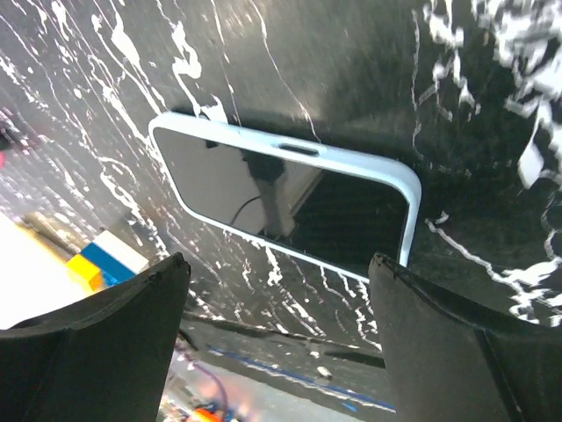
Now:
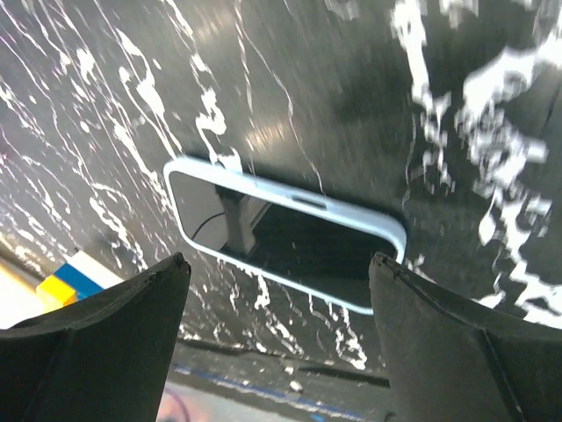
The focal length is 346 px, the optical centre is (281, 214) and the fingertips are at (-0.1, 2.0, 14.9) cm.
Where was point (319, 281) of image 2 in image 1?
[329, 251]
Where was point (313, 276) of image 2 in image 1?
[323, 245]
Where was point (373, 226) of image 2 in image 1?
[376, 171]
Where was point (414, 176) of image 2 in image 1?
[423, 98]
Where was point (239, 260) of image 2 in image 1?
[244, 231]
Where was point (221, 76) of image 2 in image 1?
[185, 2]
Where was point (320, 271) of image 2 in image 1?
[330, 237]
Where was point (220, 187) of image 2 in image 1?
[204, 141]
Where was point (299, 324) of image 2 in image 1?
[316, 303]
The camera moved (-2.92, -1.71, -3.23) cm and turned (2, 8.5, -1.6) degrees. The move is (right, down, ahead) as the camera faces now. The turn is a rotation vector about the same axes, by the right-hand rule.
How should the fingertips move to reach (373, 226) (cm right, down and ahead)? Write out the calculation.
Same point in image 1: (376, 171)
Lens distortion: small
Without the rotation = (376, 171) rotated by (-2, -8.5, 1.6) degrees = (323, 186)
Shift in x = 323 - 373 = -50 px
Pixels from centre = 323 - 281 = 42 px
Depth = (focal length · move right - pixels from centre · move ahead) / shift = (346 · (-2.92) - 42 · (-3.23)) / (-50) = (-1010.32 - (-135.66)) / (-50) = -874.66 / (-50) = 17.5 cm
Right of the camera = (x - centre x) · depth / focal length = (373 - 281) · 17.5 / 346 = 4.7 cm
Down from the camera = (y - centre y) · depth / focal length = (226 - 214) · 17.5 / 346 = 0.6 cm
From the fingertips = (right, down, depth) - fingertips = (4.7, 0.6, 17.5) - (-0.1, 2.0, 14.9) = (4.8, -1.4, 2.6) cm
Is that point where the fingertips would close? no
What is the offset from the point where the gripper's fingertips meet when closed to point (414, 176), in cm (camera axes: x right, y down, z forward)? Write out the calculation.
Same point in image 1: (423, 98)
Lens distortion: small
Without the rotation = (423, 98) rotated by (-2, -8.5, 1.6) degrees = (368, 120)
Shift in y = 120 - 176 = -56 px
Pixels from centre = 120 - 214 = -94 px
Depth = (focal length · move down - pixels from centre · move ahead) / shift = (346 · (-1.71) - (-94) · (-3.23)) / (-56) = (-591.66 - 303.62) / (-56) = -895.28 / (-56) = 16.0 cm
Right of the camera = (x - centre x) · depth / focal length = (414 - 281) · 16.0 / 346 = 6.2 cm
Down from the camera = (y - centre y) · depth / focal length = (176 - 214) · 16.0 / 346 = -1.8 cm
From the fingertips = (right, down, depth) - fingertips = (6.2, -1.8, 16.0) - (-0.1, 2.0, 14.9) = (6.3, -3.8, 1.1) cm
Is that point where the fingertips would close? no
